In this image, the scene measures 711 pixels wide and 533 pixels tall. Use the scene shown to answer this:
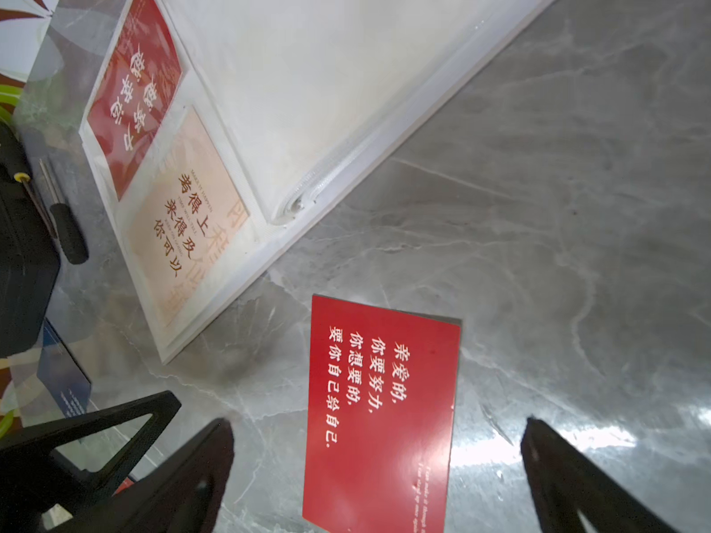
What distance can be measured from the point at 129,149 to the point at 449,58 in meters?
0.284

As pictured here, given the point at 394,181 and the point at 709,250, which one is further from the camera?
the point at 394,181

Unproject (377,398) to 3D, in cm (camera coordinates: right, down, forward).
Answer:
(1.4, 7.1, 17.2)

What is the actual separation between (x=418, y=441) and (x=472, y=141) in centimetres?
14.7

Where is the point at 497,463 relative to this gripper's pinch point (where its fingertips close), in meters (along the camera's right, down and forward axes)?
(0.061, 0.038, 0.045)

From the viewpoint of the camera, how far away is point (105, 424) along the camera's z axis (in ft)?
0.628

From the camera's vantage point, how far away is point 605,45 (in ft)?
0.352

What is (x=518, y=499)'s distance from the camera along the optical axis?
0.136 metres

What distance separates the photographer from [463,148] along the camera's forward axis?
0.137 meters

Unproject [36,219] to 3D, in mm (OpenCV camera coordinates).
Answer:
(-401, -56, 407)

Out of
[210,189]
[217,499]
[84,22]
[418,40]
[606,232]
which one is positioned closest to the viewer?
[217,499]

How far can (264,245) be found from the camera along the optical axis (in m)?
0.198

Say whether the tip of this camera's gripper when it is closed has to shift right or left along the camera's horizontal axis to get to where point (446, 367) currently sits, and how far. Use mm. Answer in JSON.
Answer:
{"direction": "right", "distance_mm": 39}

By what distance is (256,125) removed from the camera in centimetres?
19.0

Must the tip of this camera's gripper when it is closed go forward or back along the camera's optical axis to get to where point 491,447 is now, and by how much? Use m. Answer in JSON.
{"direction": "forward", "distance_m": 0.046}

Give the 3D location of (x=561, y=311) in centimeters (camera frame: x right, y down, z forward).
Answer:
(8.8, 1.8, 12.1)

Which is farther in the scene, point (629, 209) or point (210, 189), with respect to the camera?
point (210, 189)

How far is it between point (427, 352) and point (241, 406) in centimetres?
16.1

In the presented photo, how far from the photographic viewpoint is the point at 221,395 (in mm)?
249

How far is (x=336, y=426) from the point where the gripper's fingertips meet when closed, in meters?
0.106

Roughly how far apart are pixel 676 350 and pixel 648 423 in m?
0.029

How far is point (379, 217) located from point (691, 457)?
0.157 meters

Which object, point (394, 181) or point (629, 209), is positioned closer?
point (629, 209)

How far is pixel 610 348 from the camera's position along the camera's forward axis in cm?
11.3

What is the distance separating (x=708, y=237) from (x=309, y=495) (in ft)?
0.803

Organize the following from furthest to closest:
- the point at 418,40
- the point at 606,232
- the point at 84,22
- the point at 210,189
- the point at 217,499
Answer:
the point at 84,22 > the point at 210,189 > the point at 418,40 > the point at 606,232 > the point at 217,499

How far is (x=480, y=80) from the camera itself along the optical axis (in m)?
0.131
